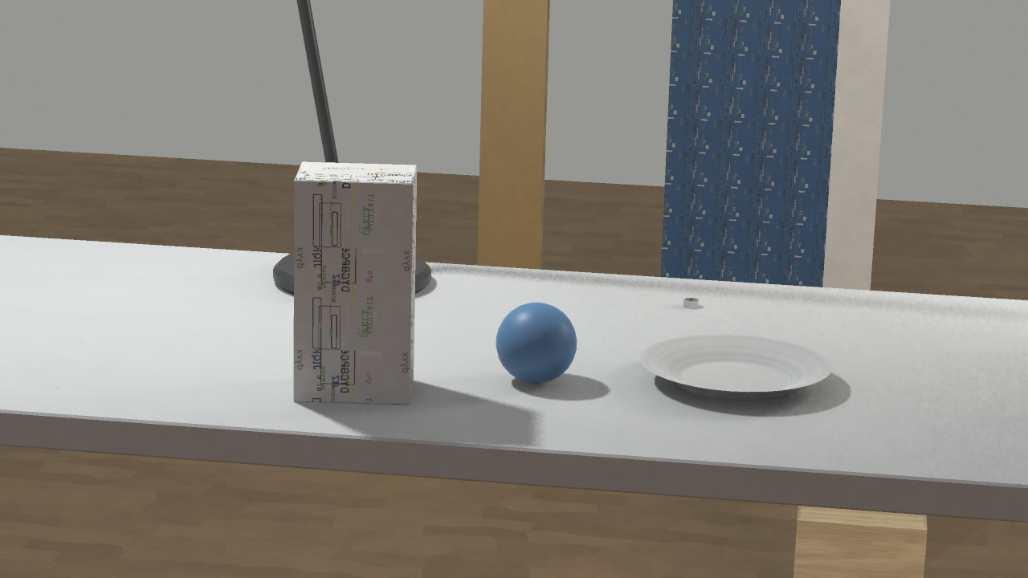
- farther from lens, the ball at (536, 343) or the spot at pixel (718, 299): the spot at pixel (718, 299)
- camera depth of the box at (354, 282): 6 feet
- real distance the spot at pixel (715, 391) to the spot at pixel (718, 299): 1 foot
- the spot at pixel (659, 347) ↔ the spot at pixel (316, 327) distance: 1 foot
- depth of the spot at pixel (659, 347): 7 feet
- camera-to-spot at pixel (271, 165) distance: 22 feet
